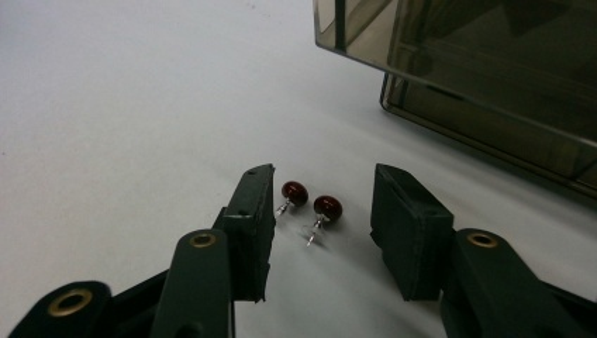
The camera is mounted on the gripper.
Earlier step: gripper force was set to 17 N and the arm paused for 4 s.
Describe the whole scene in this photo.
A dark two-fingered gripper reaches over a pale, smooth surface. Between its fingers lie two small stud-like items with dark red, rounded heads and shiny metallic posts. A see-through, smoky brown plastic container stands at the upper right.
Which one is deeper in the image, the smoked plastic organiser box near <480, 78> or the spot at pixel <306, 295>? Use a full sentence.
Between the smoked plastic organiser box near <480, 78> and the spot at pixel <306, 295>, the one that lies farther from the camera is the spot at pixel <306, 295>.
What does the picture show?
It shows a robot gripper over a light surface with two small dark red studs between its fingers and a tinted plastic container nearby.
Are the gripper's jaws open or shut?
The jaws are open.
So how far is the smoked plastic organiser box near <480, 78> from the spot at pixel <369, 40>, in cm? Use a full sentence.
The direct distance between the smoked plastic organiser box near <480, 78> and the spot at pixel <369, 40> works out to 2.2 cm.
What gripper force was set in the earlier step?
The gripper force was set to 17 N.
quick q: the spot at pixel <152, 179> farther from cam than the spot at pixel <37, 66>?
no
